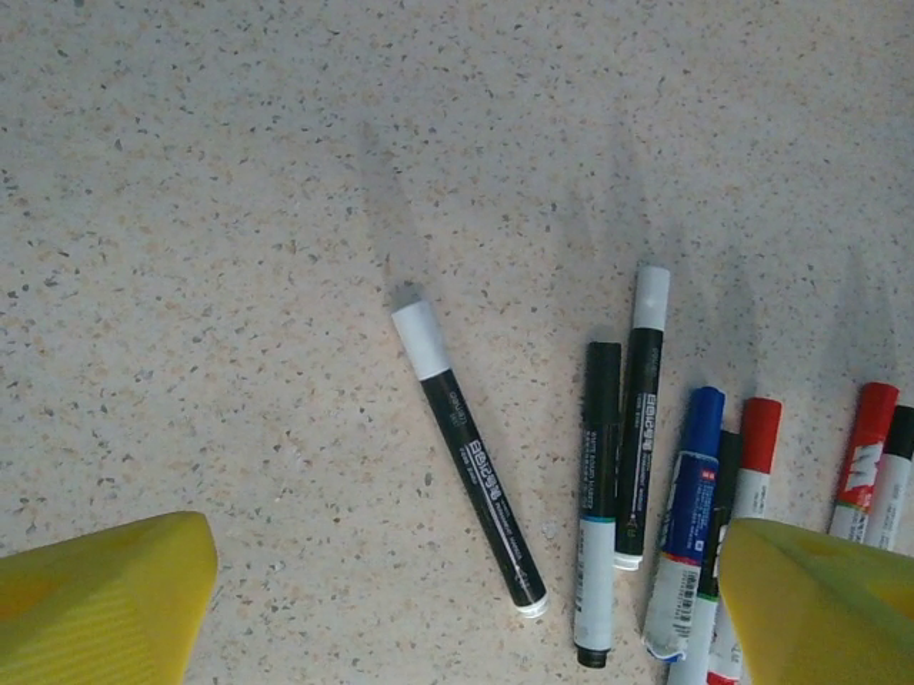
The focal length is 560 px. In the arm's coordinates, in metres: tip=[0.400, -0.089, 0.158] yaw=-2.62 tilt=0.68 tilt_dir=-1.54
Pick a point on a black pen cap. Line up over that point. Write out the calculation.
Black pen cap: at (604, 356)
Going straight down, the gripper lands at: (340, 463)
Error right in the picture ≈ 0.118 m
Error up in the picture ≈ 0.047 m
Picture right, in the arm's axes = (cos(yaw), sin(yaw)) = (cos(-2.62), sin(-2.62)) = (-0.867, -0.498)
Picture up, in the arm's axes = (-sin(yaw), cos(yaw)) = (0.498, -0.867)
Move = error right × picture right + error up × picture up = 0.118 × (-0.867, -0.498) + 0.047 × (0.498, -0.867) = (-0.079, -0.100) m
New position = tip + move = (0.400, -0.089) + (-0.079, -0.100) = (0.321, -0.189) m
Length of the move = √((-0.079)² + (-0.100)²) = 0.127 m
Lined up before moving (within 0.02 m)? 0.127 ≥ 0.02, so no
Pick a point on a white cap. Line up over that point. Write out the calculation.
White cap: at (417, 327)
Going straight down, the gripper lands at: (340, 463)
Error right in the picture ≈ 0.028 m
Error up in the picture ≈ 0.055 m
Picture right, in the arm's axes = (cos(yaw), sin(yaw)) = (cos(-2.62), sin(-2.62)) = (-0.867, -0.498)
Picture up, in the arm's axes = (-sin(yaw), cos(yaw)) = (0.498, -0.867)
Move = error right × picture right + error up × picture up = 0.028 × (-0.867, -0.498) + 0.055 × (0.498, -0.867) = (0.003, -0.062) m
New position = tip + move = (0.400, -0.089) + (0.003, -0.062) = (0.403, -0.151) m
Length of the move = √(0.003² + (-0.062)²) = 0.062 m
Lined up before moving (within 0.02 m)? 0.062 ≥ 0.02, so no
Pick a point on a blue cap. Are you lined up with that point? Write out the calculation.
Blue cap: at (706, 407)
Going straight down, the gripper lands at: (340, 463)
Error right in the picture ≈ 0.176 m
Error up in the picture ≈ 0.023 m
Picture right, in the arm's axes = (cos(yaw), sin(yaw)) = (cos(-2.62), sin(-2.62)) = (-0.867, -0.498)
Picture up, in the arm's axes = (-sin(yaw), cos(yaw)) = (0.498, -0.867)
Move = error right × picture right + error up × picture up = 0.176 × (-0.867, -0.498) + 0.023 × (0.498, -0.867) = (-0.141, -0.108) m
New position = tip + move = (0.400, -0.089) + (-0.141, -0.108) = (0.259, -0.197) m
Length of the move = √((-0.141)² + (-0.108)²) = 0.178 m
Lined up (within 0.02 m)? 0.178 ≥ 0.02, so no
